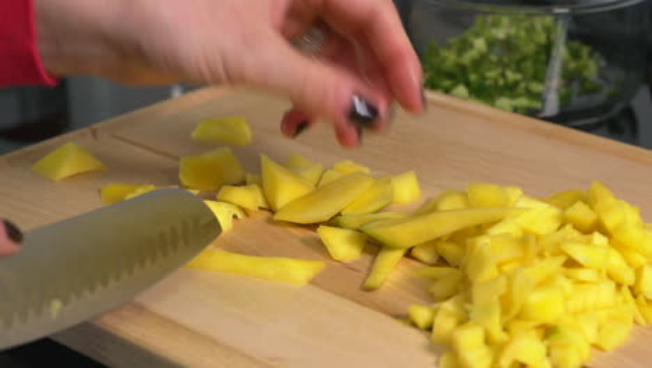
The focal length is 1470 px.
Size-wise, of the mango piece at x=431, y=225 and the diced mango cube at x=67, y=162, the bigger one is the mango piece.
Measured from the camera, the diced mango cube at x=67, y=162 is 0.740 m away.
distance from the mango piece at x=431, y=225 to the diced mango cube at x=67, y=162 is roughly 0.194 m
